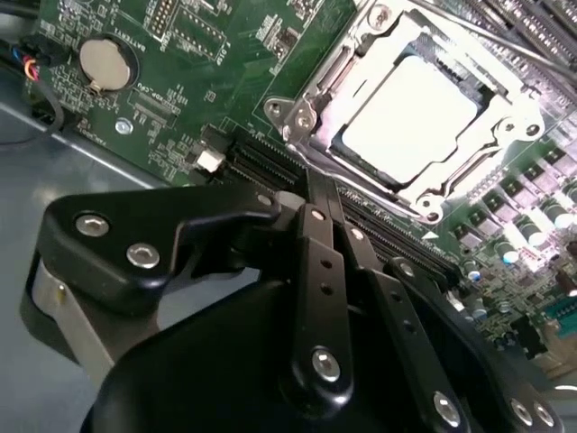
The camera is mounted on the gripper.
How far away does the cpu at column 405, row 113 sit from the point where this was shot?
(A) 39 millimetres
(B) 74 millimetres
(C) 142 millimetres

C

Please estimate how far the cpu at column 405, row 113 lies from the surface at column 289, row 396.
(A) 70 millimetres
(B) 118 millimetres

B

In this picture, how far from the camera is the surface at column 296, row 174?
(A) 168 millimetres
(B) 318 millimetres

A

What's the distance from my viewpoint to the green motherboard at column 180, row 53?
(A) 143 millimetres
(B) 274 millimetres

A

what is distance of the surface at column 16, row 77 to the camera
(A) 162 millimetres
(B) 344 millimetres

A

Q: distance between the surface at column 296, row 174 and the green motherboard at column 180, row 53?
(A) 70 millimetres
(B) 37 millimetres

A

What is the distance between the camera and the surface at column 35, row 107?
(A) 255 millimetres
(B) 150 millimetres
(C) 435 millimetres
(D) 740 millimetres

B

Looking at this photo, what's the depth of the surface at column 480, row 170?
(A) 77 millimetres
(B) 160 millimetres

B

